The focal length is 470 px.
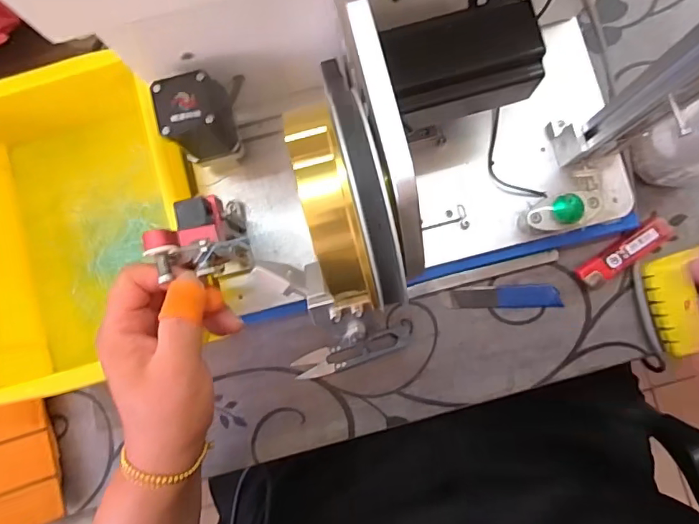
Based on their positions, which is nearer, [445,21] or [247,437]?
[445,21]

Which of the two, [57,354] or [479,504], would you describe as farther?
[57,354]

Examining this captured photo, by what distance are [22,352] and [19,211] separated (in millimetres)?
130

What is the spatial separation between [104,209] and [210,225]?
0.673 ft

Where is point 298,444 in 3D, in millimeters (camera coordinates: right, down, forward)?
(-44, 160, 411)

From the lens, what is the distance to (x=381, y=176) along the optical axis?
211 mm

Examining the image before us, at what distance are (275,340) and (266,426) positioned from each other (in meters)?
0.075

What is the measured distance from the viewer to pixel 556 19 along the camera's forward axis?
0.412m

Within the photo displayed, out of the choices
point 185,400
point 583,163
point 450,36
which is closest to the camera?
point 185,400

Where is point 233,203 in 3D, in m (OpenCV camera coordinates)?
(-0.098, -0.049, 0.398)

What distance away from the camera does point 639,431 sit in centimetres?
50.5

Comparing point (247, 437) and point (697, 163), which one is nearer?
point (697, 163)

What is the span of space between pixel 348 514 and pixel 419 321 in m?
0.165

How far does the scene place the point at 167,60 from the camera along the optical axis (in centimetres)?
32.3

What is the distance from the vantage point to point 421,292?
1.338ft

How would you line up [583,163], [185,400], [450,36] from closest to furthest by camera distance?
[185,400] → [450,36] → [583,163]

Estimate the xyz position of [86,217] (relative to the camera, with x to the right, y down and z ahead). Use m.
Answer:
(-0.246, -0.042, 0.440)

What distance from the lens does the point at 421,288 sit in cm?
40.7

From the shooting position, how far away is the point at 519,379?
0.404 metres

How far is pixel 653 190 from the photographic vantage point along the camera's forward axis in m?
0.409

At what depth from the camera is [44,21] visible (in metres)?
0.222

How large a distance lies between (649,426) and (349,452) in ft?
1.095

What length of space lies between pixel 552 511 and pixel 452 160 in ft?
0.877
